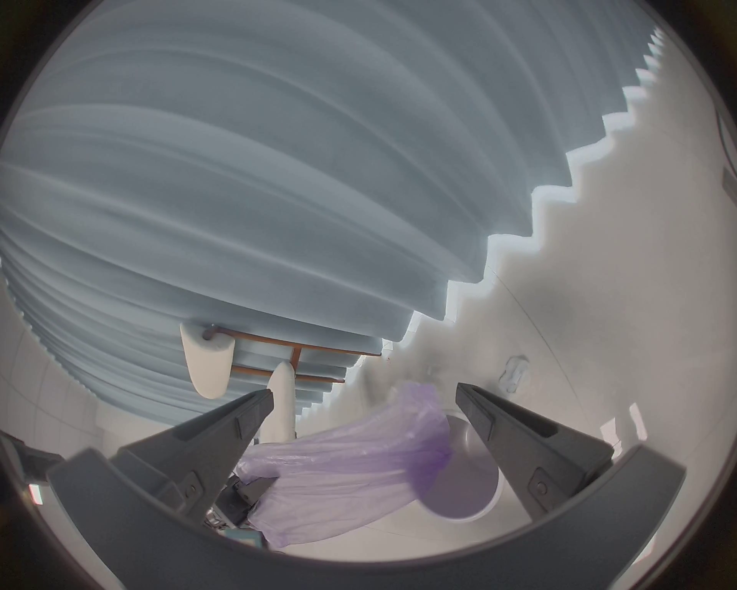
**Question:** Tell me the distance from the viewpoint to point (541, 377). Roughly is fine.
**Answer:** 37cm

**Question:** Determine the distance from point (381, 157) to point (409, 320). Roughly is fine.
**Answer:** 58cm

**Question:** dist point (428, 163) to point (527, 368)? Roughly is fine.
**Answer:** 53cm

